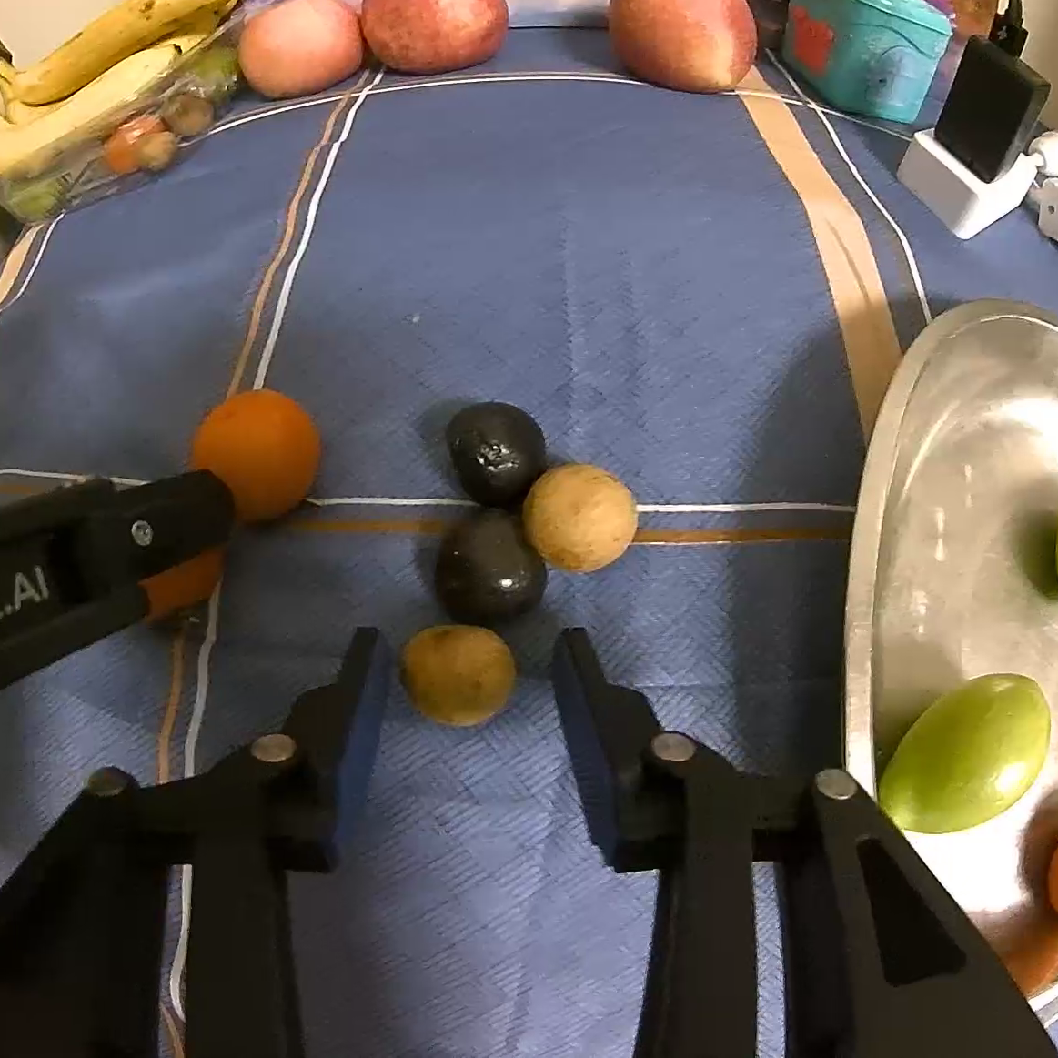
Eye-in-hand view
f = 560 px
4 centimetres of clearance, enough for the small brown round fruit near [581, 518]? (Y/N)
Y.
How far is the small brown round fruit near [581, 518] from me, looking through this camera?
Approx. 12.2 centimetres.
